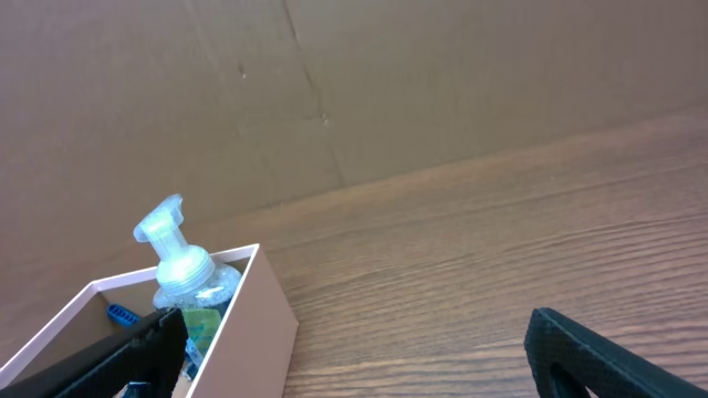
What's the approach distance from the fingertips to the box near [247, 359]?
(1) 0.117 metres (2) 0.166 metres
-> (1) 0.117 metres
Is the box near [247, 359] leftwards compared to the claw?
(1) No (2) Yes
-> (2) Yes
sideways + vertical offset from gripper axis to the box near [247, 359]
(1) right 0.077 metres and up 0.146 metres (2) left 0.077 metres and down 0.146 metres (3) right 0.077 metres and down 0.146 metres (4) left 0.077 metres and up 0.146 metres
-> (2) left 0.077 metres and down 0.146 metres
